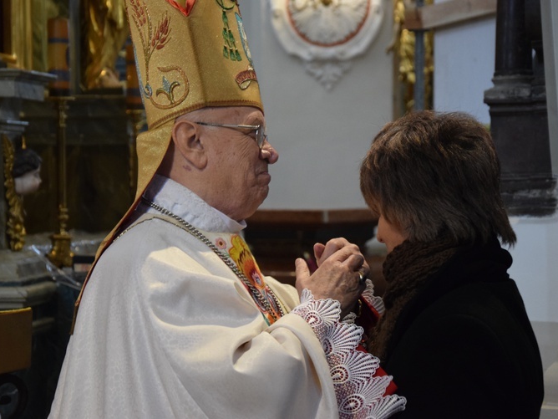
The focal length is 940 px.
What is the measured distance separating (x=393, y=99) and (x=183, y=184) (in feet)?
24.5

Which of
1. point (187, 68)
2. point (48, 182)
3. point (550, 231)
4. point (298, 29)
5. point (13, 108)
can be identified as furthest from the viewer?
point (298, 29)

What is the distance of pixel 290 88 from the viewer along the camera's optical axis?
968cm

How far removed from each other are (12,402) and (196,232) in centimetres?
305

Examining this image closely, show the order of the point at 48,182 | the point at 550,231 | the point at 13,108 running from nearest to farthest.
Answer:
the point at 550,231 < the point at 13,108 < the point at 48,182

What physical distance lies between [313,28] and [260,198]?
728 centimetres

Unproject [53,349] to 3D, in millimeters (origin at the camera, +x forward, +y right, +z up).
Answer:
(5352, -1280, -790)

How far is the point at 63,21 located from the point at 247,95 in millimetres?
4167

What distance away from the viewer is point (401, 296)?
2188mm

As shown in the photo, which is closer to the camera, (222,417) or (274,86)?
(222,417)

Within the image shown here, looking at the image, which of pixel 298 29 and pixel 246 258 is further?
pixel 298 29

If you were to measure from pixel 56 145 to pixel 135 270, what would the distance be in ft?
15.0

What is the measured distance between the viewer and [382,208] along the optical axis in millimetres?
2233

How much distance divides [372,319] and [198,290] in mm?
609

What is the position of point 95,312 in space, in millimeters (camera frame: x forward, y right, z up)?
(2228, -433, -243)

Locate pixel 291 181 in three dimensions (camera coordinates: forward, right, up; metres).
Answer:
(9.74, 0.13, 0.29)

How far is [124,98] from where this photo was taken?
7007 mm

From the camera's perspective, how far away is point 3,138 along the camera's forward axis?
5171 millimetres

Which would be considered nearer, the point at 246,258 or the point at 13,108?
the point at 246,258

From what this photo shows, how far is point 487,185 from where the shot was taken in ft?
7.14

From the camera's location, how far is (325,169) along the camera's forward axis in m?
9.69

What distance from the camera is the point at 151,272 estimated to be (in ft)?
7.24

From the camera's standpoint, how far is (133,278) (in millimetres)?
2211
